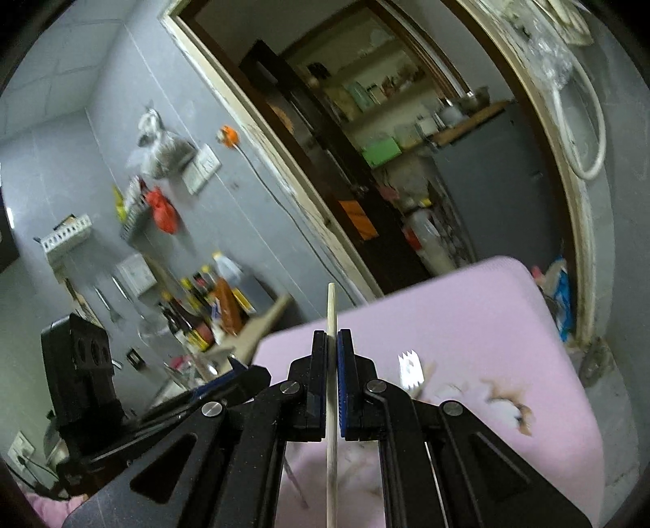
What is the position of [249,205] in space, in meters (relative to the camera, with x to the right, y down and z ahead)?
(-0.232, -0.203, 0.702)

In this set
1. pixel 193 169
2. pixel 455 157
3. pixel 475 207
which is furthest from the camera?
pixel 475 207

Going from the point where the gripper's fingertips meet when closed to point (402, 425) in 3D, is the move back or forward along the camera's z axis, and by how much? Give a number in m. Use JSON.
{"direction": "back", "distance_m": 0.070}

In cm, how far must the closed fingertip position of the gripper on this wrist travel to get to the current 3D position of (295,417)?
6.2

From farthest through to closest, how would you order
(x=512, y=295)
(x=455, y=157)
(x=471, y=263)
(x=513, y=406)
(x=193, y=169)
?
1. (x=471, y=263)
2. (x=455, y=157)
3. (x=193, y=169)
4. (x=512, y=295)
5. (x=513, y=406)

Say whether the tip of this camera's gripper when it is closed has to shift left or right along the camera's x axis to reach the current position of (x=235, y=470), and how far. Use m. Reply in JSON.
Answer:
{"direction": "left", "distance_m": 0.023}

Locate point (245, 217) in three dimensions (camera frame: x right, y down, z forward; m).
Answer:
(-0.252, -0.174, 0.729)

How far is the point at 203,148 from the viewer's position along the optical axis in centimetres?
63.5

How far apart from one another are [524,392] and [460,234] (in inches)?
49.62

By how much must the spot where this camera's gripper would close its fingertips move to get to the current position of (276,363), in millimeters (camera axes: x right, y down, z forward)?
(-91, 124, 294)

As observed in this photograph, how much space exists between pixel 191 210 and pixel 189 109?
0.364m

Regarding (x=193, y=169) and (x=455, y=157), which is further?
(x=455, y=157)

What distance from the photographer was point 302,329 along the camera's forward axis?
45.2 cm

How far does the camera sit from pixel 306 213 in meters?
0.673

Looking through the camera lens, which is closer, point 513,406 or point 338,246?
point 513,406

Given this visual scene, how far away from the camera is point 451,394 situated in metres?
0.210

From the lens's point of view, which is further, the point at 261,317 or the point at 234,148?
the point at 261,317

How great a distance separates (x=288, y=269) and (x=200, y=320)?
40.2 centimetres

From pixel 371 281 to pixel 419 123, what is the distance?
4.389 ft

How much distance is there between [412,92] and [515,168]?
3.823 ft

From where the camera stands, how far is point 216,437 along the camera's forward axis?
0.054 m

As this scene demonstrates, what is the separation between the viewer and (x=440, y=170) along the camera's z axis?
0.795m

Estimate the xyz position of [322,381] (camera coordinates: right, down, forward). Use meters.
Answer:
(-0.001, 0.037, 0.081)

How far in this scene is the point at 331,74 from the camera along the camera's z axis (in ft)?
4.726

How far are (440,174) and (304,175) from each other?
513mm

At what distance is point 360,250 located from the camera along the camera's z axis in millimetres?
772

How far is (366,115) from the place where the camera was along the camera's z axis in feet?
5.170
